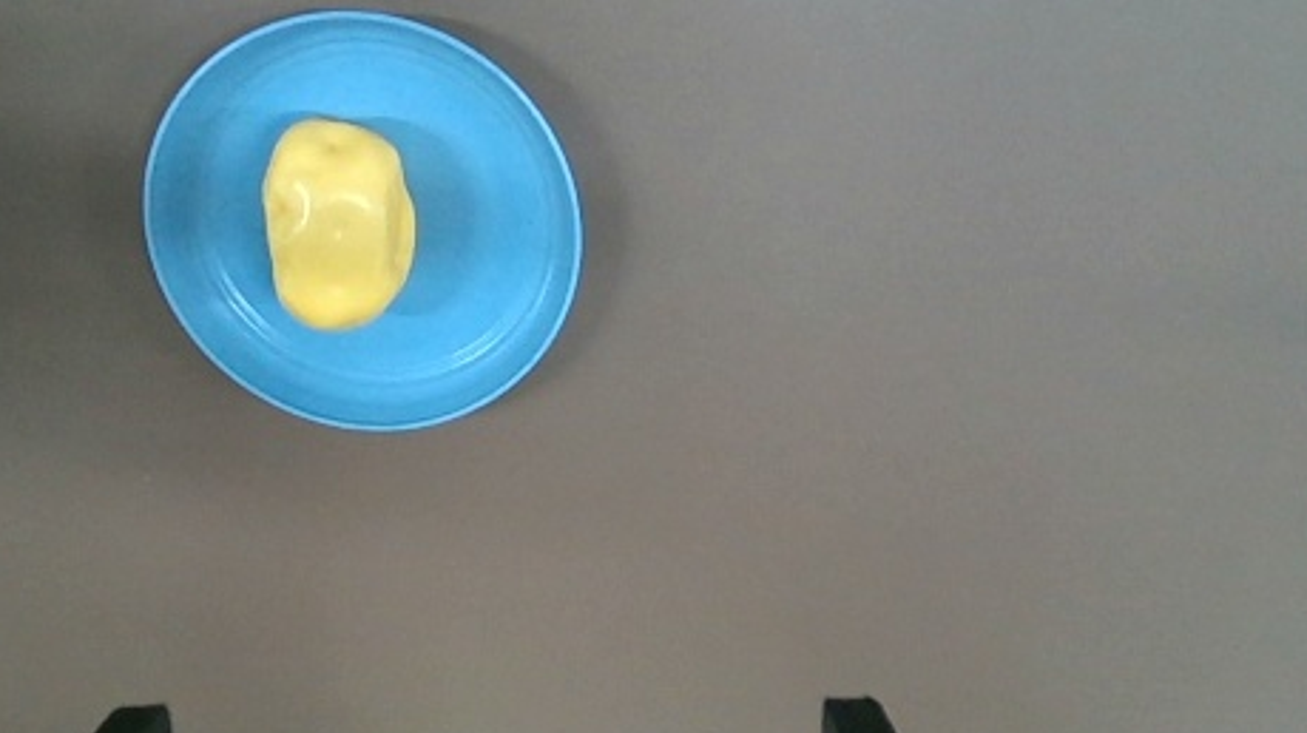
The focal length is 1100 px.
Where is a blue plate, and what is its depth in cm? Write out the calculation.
Pixel: (481, 308)
Edges: (146, 221), (581, 221)
Size in the image = 581 - 146 = 435 px
Actual size ≈ 20.0 cm
Distance from the camera = focal length · actual size / size in the image = 1100 · 20.0 / 435 = 50.6 cm
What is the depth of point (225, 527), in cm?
59.5
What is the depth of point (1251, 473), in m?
0.552
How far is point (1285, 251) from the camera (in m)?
0.505
